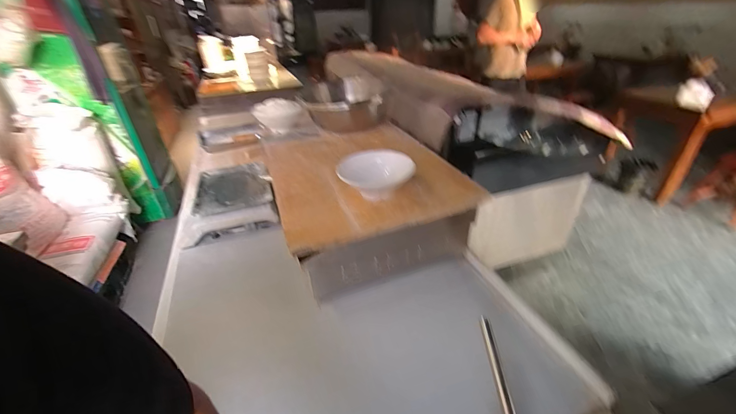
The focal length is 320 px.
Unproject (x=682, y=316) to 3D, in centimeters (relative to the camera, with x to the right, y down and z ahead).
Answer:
(167.3, 58.2, 170.6)

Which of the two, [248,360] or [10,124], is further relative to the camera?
[10,124]

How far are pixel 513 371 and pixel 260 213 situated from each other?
0.840m

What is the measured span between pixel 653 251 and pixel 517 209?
1.166 metres

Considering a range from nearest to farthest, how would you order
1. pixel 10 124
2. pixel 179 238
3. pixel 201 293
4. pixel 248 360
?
pixel 248 360 → pixel 201 293 → pixel 179 238 → pixel 10 124

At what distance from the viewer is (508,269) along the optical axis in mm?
2145

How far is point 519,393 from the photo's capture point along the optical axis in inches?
26.03

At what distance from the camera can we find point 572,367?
0.669m

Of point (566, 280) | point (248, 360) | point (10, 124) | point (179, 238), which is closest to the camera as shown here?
point (248, 360)

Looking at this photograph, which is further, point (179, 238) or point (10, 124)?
point (10, 124)

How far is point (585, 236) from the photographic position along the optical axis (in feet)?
7.761

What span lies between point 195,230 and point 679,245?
2838mm

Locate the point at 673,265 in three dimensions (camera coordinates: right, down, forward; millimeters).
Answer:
(1934, 367, 2031)

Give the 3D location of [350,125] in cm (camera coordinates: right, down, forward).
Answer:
(-7.1, -32.9, 129.2)

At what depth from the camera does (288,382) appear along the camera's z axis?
2.287 feet

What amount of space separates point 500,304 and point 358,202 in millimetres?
431

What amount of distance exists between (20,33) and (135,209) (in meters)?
1.044

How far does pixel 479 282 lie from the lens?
0.852 meters

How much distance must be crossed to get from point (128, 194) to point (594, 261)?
3217mm

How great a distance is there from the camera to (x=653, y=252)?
2.132 m

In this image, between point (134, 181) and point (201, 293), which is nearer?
point (201, 293)

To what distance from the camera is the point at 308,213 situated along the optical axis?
2.703 feet

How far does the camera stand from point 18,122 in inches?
62.96
